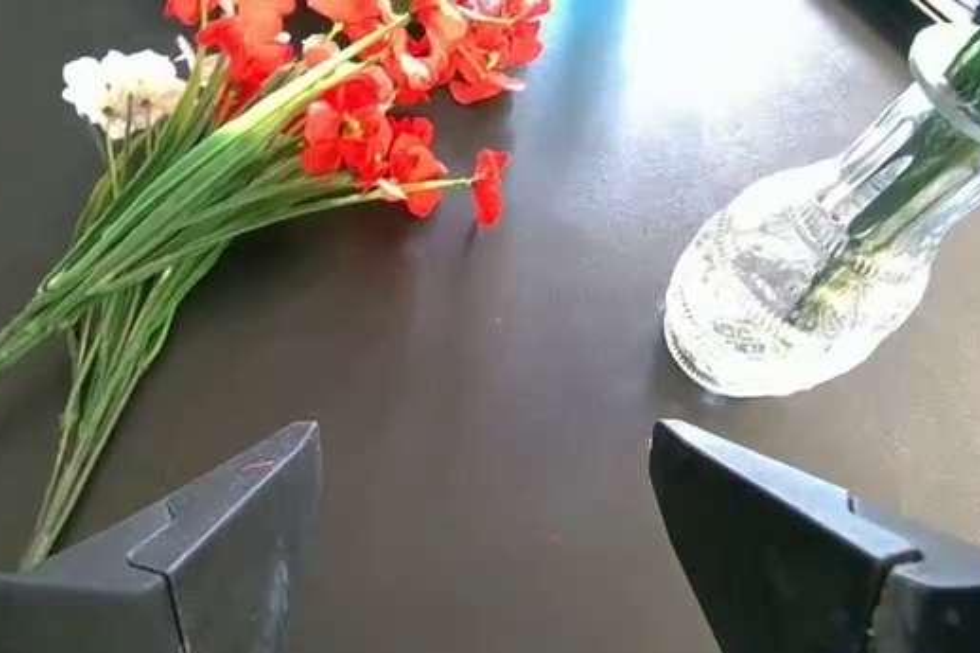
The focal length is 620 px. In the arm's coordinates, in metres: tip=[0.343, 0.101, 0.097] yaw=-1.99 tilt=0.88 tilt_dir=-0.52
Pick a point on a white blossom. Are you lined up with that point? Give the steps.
White blossom: pixel (123, 88)
Spot straight below the gripper: (429, 561)
Gap right in the picture ≈ -0.124 m
Gap up in the picture ≈ 0.163 m
Picture right, in the arm's axes = (cos(yaw), sin(yaw)) = (cos(-1.99), sin(-1.99)) = (-0.407, -0.913)
Picture up, in the arm's axes = (-sin(yaw), cos(yaw)) = (0.913, -0.407)
Move = gap right * picture right + gap up * picture up = -0.124 * (-0.407, -0.913) + 0.163 * (0.913, -0.407) = (0.199, 0.047) m
Goal = tip + move = (0.343, 0.101) + (0.199, 0.047) = (0.542, 0.148) m
Distance to move = sqrt(0.199^2 + 0.047^2) = 0.204 m
Lined up (within 0.02 m)? 0.204 >= 0.02, so no
